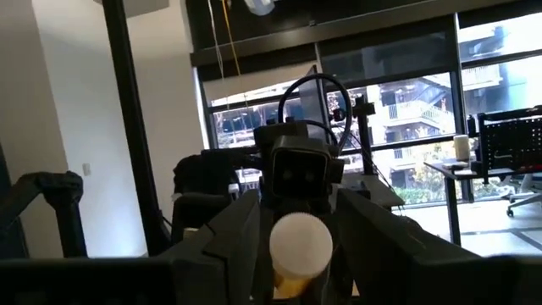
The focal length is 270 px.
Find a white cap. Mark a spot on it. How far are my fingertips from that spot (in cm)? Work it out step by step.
Where the fingertips would meet: at (302, 199), depth ≈ 10.9 cm
White cap: at (301, 246), depth ≈ 11.2 cm
Forward = object depth - fingertip depth = 11.2 - 10.9 = 0.3 cm
Right of the fingertips ≈ 0.0 cm
Down from the fingertips ≈ 2.0 cm
Distance = √(forward² + right² + down²) = √(0.3² + 0.0² + 2.0²) = 2.0 cm
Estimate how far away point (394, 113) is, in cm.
343.4
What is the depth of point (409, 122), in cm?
342.0
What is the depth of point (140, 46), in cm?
355.7
